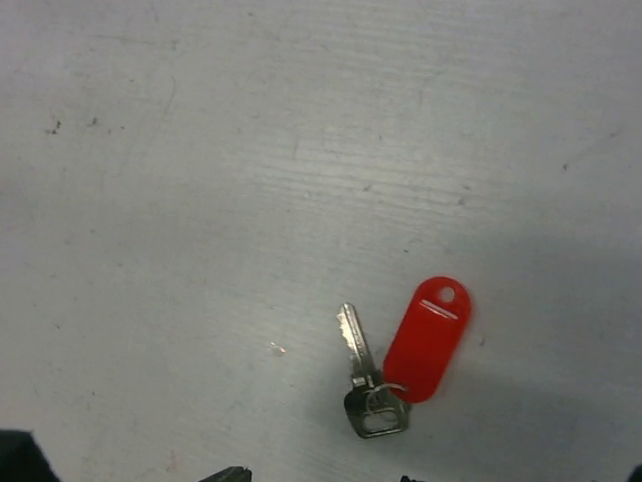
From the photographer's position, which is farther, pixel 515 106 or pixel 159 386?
pixel 159 386

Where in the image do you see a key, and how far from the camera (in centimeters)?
(362, 371), 16.3 centimeters

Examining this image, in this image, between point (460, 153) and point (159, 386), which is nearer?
point (460, 153)

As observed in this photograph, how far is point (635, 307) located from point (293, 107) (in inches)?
5.21

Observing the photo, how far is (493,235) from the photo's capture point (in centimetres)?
14.5

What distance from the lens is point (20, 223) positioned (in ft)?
0.71

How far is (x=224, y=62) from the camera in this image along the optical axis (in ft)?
0.57

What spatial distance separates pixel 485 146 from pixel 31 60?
0.21m

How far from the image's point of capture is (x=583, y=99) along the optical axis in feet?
0.43

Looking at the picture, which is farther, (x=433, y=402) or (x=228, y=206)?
(x=228, y=206)

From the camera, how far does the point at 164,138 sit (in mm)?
185

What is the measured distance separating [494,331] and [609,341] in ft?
0.11

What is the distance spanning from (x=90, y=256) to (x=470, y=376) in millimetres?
172

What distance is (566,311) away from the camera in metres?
0.14

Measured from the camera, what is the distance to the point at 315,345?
170 millimetres

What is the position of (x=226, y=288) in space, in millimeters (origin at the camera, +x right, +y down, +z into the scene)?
(-39, 20, 181)

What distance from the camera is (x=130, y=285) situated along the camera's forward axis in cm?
19.7

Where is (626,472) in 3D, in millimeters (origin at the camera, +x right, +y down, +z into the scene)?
(97, 73, 137)
